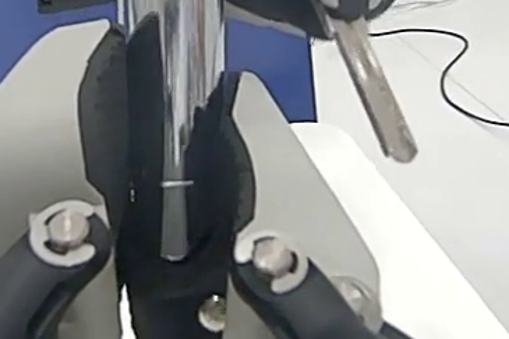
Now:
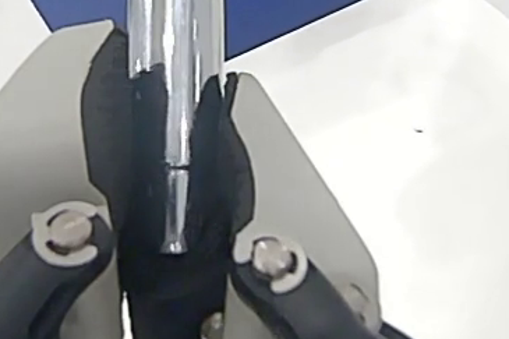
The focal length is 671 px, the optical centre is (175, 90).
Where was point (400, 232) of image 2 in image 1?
out of view
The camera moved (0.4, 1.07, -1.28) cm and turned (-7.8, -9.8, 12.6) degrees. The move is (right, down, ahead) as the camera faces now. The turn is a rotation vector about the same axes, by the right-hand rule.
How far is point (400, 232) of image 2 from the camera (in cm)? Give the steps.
Match in image 1: out of view, so can't triangulate
Depth by eye ≈ 42.9 cm
